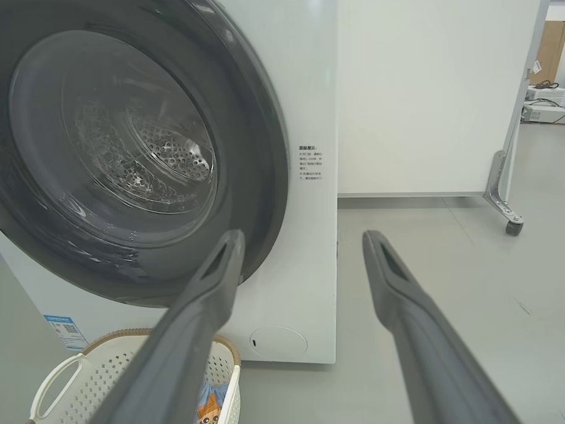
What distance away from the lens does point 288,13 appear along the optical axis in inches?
12.12

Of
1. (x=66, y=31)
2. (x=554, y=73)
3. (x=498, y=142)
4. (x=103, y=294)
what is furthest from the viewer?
(x=554, y=73)

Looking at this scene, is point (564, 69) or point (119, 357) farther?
point (564, 69)

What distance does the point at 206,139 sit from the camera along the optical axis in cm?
42.4

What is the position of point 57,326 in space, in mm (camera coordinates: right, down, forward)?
(-451, 227, 589)

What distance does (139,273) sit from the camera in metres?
0.449

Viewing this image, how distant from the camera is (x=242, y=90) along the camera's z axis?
1.011ft

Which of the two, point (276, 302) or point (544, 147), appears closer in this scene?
point (276, 302)

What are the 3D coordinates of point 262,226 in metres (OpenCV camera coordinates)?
(-0.026, 0.018, 0.375)

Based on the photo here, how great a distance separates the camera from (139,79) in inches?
15.09

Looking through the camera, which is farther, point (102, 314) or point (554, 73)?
point (554, 73)

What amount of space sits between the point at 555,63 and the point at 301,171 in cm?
324.0

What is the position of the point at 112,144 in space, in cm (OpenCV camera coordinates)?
(-24.8, -9.9, 45.1)

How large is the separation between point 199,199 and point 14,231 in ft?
0.918

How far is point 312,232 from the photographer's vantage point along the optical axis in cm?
41.7

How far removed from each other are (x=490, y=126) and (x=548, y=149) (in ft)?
3.104

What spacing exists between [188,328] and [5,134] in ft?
1.650

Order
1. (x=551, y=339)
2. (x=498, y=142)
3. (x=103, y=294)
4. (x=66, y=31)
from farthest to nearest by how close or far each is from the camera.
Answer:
(x=498, y=142) > (x=551, y=339) > (x=103, y=294) > (x=66, y=31)

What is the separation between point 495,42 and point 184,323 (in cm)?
111.7

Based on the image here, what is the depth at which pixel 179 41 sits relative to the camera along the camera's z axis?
305 mm

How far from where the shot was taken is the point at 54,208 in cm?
45.2

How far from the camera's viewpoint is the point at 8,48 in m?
0.349

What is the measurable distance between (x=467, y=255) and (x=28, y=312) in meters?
1.205
